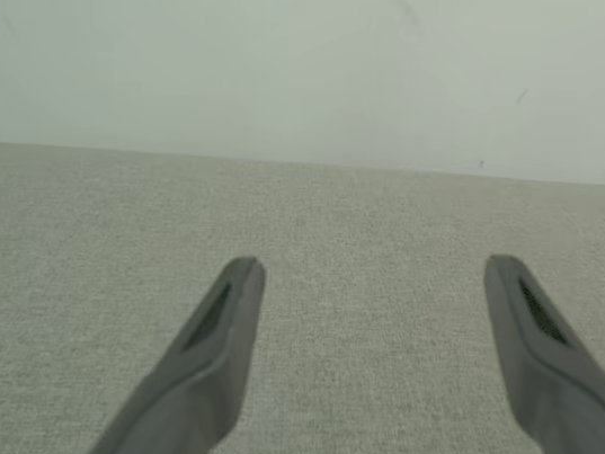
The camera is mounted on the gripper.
In the comparison between pixel [357, 383] and pixel [589, 166], the closer to the camera is pixel [357, 383].
Weighing pixel [169, 285] against pixel [212, 125] for camera distance, the nearer is pixel [169, 285].
Between pixel [238, 297] and pixel [30, 162], the one closer to the camera is pixel [238, 297].
The distance from pixel [212, 125] to pixel [307, 429] is 501 mm.
Pixel [307, 429] sits 204 mm from the camera.
The 3D distance between pixel [169, 285] and pixel [30, 162] comes to 182 mm.
The direct distance between pixel [589, 166] and pixel [357, 383] works out to 613 mm.
